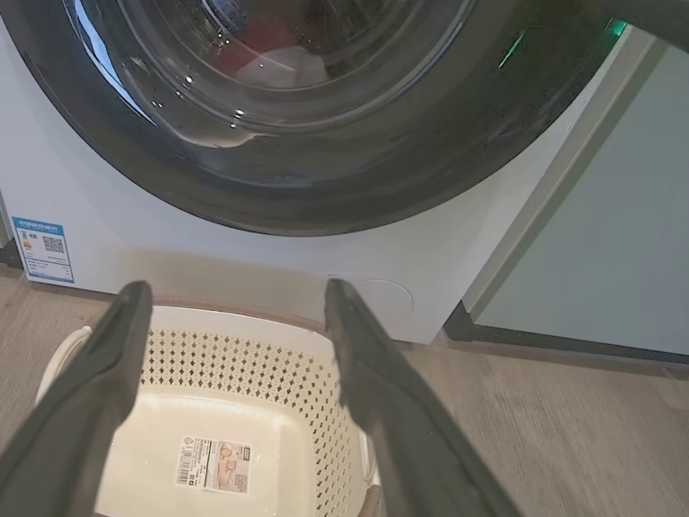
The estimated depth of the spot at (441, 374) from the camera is 68.9 centimetres.
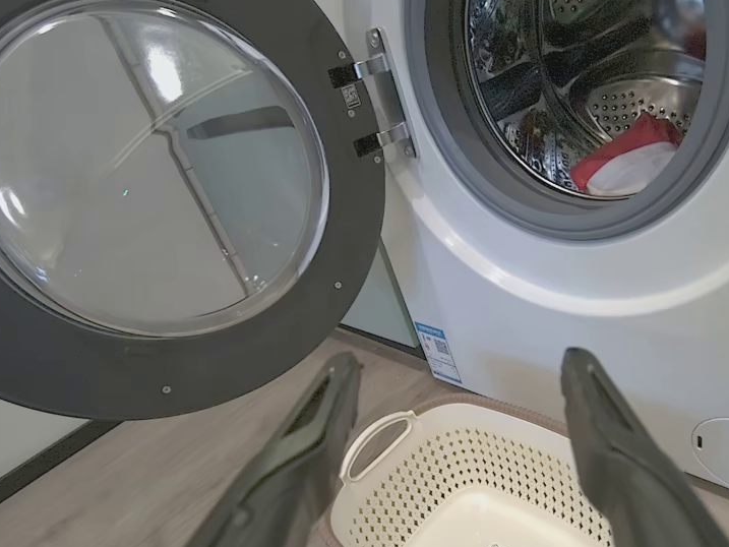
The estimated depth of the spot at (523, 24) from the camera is 68.8 centimetres.
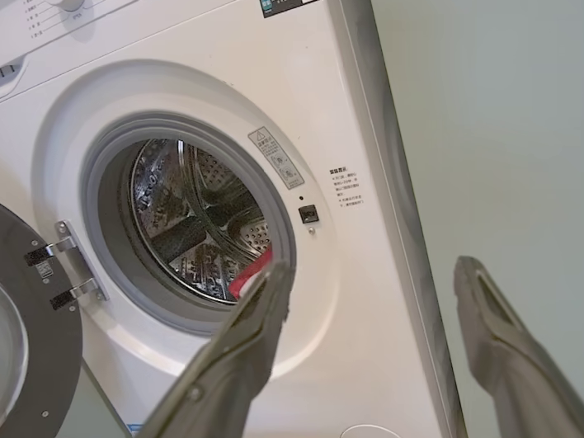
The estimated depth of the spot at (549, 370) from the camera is 6.6 centimetres.
